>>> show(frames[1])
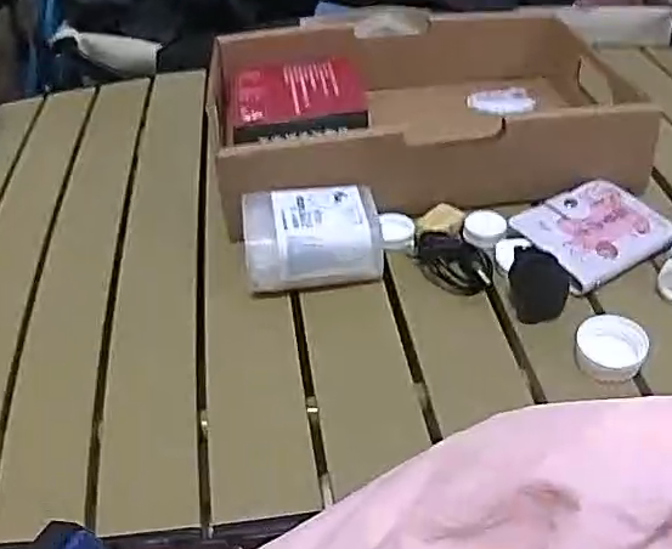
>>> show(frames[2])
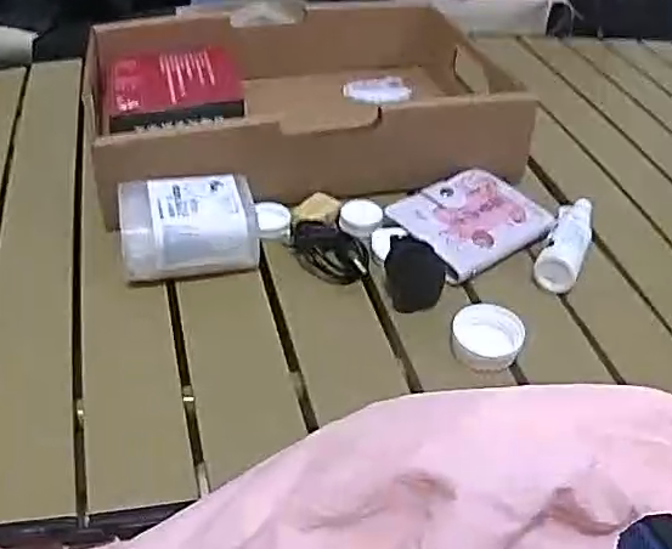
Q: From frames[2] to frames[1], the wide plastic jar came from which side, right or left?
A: left
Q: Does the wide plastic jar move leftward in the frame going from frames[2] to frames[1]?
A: no
